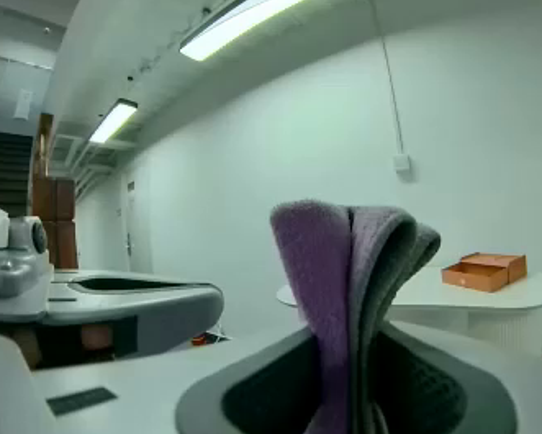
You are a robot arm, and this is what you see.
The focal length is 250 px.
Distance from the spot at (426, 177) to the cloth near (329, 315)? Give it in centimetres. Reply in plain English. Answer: The distance separating the cloth near (329, 315) and the spot at (426, 177) is roughly 128.4 centimetres.
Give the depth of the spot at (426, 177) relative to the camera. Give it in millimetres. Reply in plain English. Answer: In camera coordinates, the spot at (426, 177) has a depth of 1090 millimetres.
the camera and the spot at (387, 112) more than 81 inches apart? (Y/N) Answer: N
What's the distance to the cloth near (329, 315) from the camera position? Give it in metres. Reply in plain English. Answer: Seen from the camera, the cloth near (329, 315) lies at a depth of 0.093 metres.
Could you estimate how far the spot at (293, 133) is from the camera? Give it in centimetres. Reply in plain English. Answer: In camera coordinates, the spot at (293, 133) has a depth of 165.1 centimetres.
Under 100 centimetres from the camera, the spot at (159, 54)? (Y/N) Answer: N
